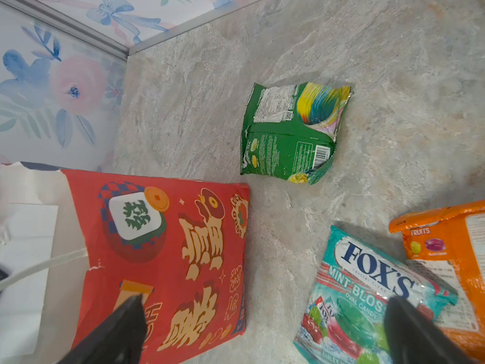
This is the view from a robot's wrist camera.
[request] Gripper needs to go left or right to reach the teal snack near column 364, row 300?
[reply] The answer is right.
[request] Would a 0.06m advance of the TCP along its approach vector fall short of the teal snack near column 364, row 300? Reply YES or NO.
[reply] YES
